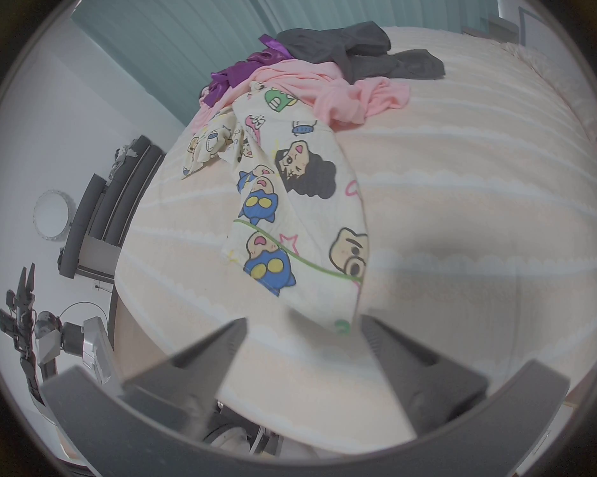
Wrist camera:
<question>What's the 3D distance point (450, 217) to point (325, 98)? I need it in millimeters.</question>
<answer>176 mm</answer>
<question>Find the distance between point (440, 323) and the camera. I need it in millimeters.</question>
<answer>81 mm</answer>
<question>Is point (295, 122) in front of point (450, 217), as seen from the camera?</question>
<answer>no</answer>
<question>Looking at this photo, what's the depth of point (205, 105)? I need it in millimeters.</question>
<answer>289 mm</answer>
